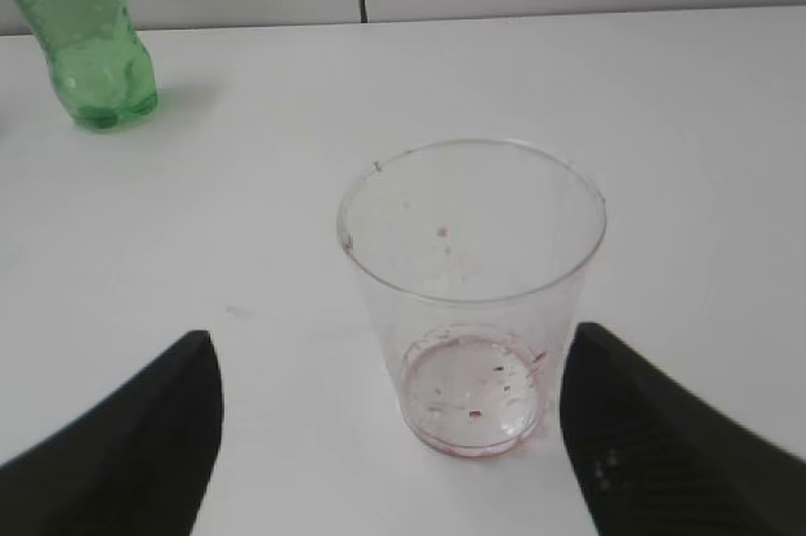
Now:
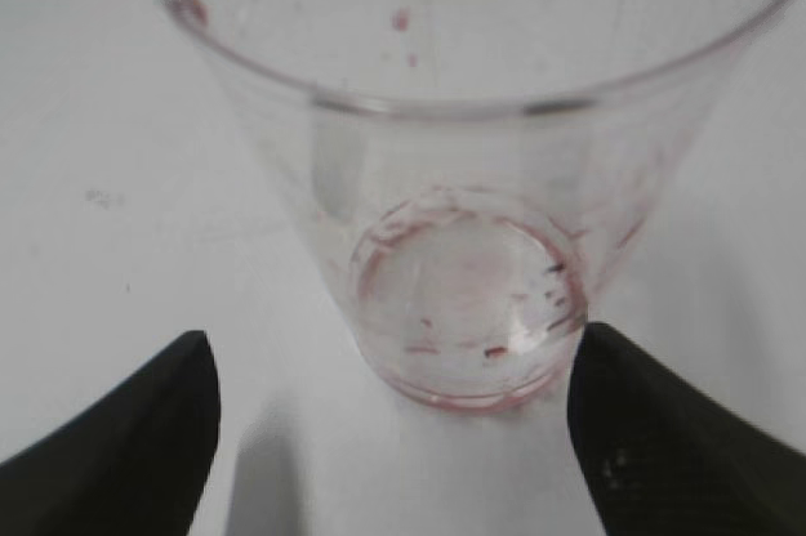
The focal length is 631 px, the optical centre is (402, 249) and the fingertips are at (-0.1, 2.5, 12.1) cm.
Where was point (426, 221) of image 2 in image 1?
[448, 339]
